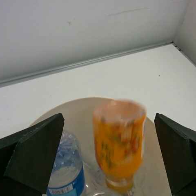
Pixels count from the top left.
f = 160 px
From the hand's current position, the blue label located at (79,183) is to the left.
